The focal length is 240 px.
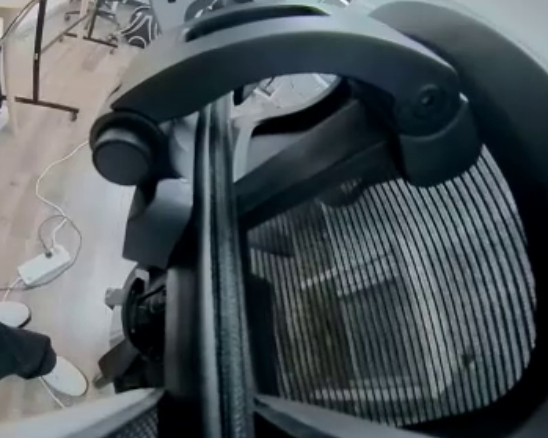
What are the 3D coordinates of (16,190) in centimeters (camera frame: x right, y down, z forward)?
(-120.1, -22.3, 75.4)

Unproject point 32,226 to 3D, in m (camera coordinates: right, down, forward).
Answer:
(-1.067, -0.030, 0.739)

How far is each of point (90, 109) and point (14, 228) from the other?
1.026 metres

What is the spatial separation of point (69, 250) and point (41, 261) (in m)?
0.141

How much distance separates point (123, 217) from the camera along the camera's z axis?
109.2 centimetres

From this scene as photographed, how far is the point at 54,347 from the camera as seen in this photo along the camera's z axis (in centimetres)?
56.7

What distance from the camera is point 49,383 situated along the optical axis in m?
0.471

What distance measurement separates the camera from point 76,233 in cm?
87.8

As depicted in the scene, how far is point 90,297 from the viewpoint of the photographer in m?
0.776

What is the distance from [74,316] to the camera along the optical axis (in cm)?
69.1

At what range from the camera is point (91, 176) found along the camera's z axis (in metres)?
1.082

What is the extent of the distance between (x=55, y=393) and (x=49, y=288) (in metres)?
0.439

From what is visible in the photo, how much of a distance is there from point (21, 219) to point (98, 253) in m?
0.415

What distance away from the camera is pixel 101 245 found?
3.057ft

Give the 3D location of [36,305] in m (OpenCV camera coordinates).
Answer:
(-0.934, 0.297, 0.604)

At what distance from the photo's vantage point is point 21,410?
1.134ft
